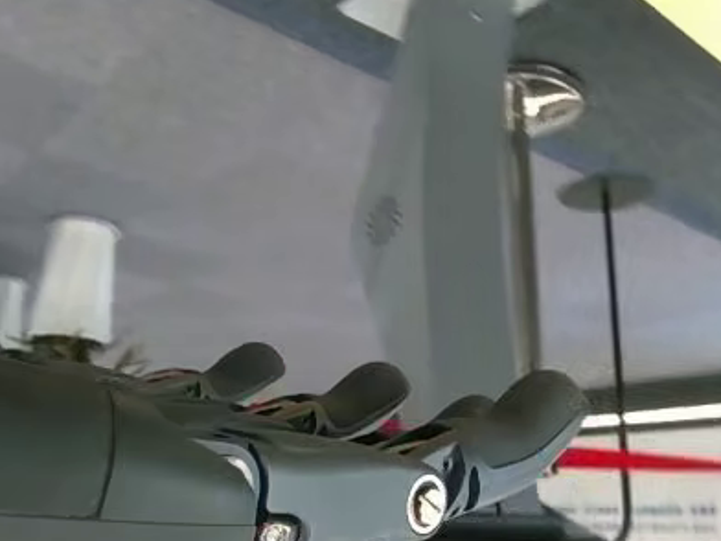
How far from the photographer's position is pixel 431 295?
1.246 metres

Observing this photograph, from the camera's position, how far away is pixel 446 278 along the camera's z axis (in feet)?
4.180

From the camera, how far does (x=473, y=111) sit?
139.8 cm

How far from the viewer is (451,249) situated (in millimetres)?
1296

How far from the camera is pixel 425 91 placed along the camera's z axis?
1.335 m

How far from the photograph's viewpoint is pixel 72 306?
266.6 cm

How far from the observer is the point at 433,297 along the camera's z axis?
124.5cm

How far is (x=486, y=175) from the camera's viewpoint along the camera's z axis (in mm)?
1384

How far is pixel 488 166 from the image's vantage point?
4.574 feet
